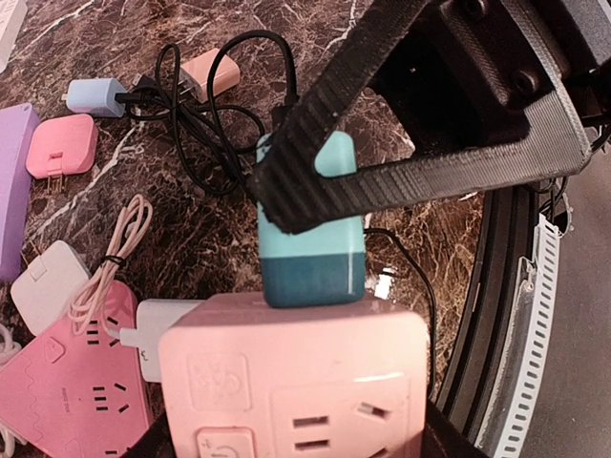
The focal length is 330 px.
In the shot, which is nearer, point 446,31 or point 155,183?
point 446,31

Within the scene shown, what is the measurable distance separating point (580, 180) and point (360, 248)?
0.501m

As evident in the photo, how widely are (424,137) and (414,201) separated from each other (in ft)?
0.206

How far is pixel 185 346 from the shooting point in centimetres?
6.2

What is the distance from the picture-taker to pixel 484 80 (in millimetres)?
62

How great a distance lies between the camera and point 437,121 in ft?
0.388

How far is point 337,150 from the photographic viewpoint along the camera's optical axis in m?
0.077

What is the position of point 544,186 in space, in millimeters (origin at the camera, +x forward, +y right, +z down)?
(327, 310, -55)

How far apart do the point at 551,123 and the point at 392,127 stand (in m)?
0.271

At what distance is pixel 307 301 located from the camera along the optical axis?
8.0 centimetres

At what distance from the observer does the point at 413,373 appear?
2.55 inches

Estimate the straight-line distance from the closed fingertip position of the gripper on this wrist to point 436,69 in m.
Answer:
0.120

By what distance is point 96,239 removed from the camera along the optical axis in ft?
0.723

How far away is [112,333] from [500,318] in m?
0.318

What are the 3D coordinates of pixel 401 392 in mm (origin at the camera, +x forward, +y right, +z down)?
(64, 23, 36)

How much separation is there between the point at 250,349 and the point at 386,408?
3.3 centimetres

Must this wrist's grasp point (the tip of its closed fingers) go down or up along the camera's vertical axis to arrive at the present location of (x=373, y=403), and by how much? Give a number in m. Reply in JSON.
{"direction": "up", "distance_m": 0.017}

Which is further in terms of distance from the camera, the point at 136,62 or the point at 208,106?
the point at 136,62

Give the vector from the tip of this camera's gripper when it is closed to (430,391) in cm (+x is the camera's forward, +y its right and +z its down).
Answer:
(13.5, 10.5, 7.6)

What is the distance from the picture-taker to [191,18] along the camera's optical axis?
0.320 metres

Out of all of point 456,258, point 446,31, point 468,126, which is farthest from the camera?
point 456,258

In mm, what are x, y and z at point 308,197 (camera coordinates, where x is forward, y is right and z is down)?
(74, 3, -7)

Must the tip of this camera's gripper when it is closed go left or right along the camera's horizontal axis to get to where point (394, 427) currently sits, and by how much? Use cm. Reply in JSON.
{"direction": "right", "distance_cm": 2.0}

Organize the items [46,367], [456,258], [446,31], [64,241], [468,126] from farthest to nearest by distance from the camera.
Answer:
[456,258] → [64,241] → [46,367] → [468,126] → [446,31]

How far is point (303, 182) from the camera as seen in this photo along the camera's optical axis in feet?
0.240
